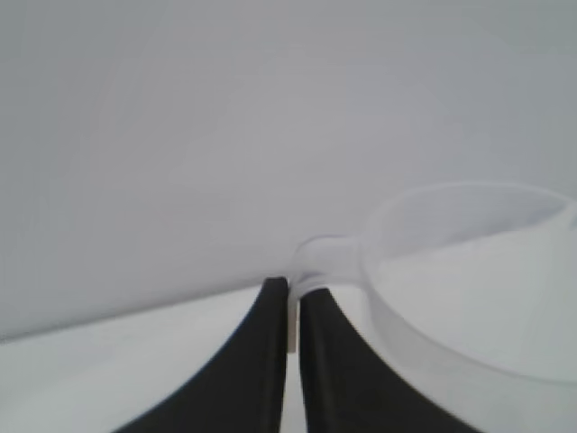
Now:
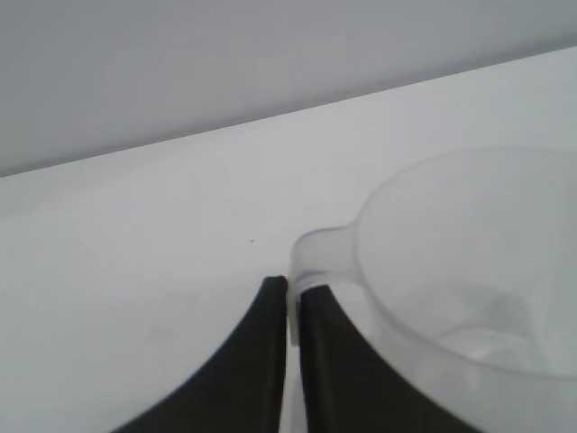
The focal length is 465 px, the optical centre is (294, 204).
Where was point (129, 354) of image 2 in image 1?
out of view
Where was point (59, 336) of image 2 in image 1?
out of view
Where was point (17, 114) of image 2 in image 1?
[45, 287]
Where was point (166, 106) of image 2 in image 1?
[181, 269]
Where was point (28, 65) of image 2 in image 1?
[56, 249]
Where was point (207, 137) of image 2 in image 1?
[220, 296]
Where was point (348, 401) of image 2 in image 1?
on the gripper
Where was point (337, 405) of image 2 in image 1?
on the gripper
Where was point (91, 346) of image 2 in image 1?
out of view
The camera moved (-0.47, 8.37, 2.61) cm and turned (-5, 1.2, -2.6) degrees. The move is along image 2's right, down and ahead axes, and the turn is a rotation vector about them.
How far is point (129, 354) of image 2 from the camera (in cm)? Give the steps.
Same point in image 1: out of view, so can't triangulate
Depth by eye: about 21.7 cm
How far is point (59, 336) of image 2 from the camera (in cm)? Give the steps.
Same point in image 1: out of view, so can't triangulate
Depth by eye: about 23.8 cm
